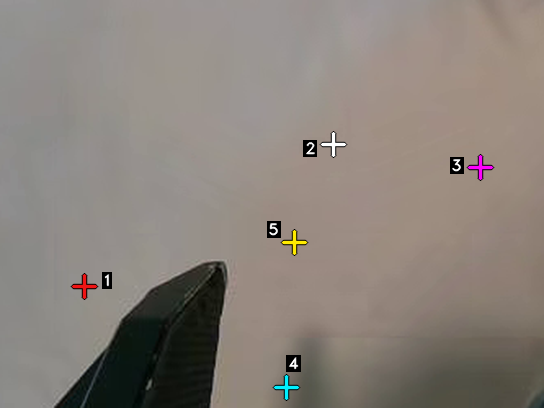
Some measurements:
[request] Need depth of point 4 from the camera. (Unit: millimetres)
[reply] 213
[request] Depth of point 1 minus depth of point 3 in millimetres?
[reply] 32
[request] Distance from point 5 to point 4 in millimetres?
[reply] 47
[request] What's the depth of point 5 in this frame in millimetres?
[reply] 219
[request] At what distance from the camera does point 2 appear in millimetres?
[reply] 221
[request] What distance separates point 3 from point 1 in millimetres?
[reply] 143
